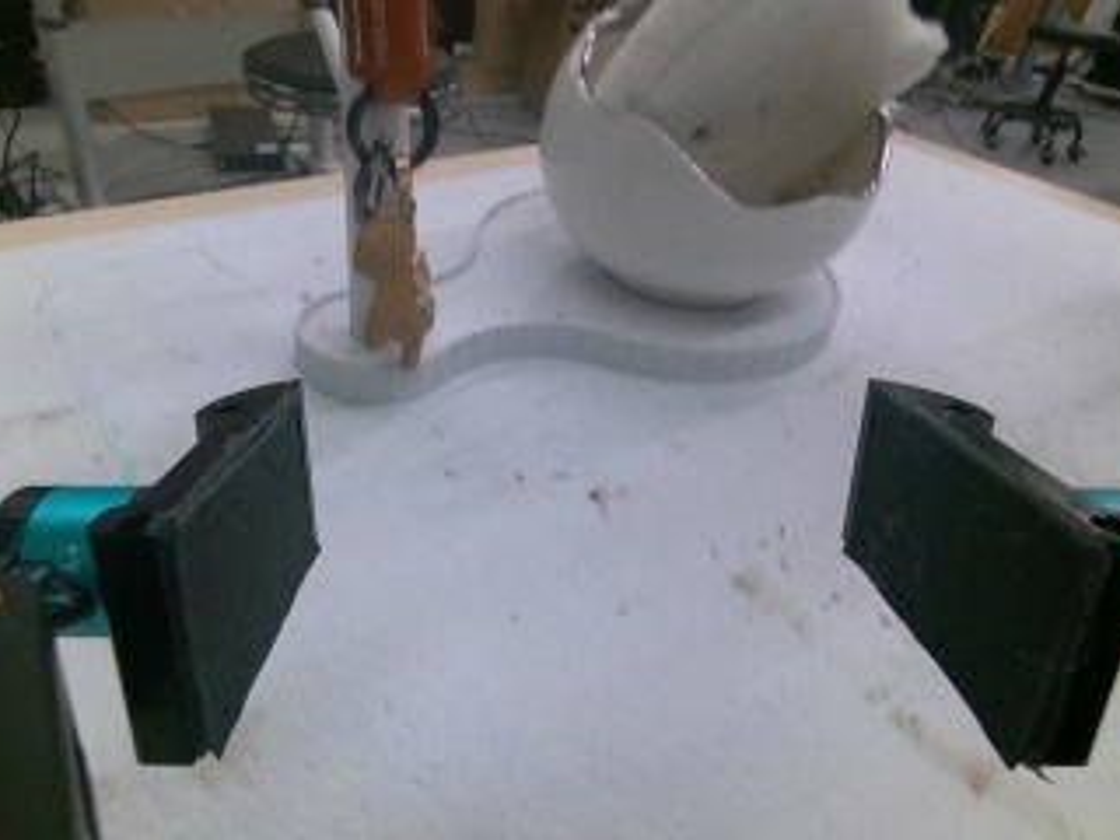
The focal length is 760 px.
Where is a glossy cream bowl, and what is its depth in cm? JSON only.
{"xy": [698, 250], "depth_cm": 27.8}
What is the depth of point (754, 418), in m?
0.284
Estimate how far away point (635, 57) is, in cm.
25.2
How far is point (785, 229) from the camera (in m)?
0.268
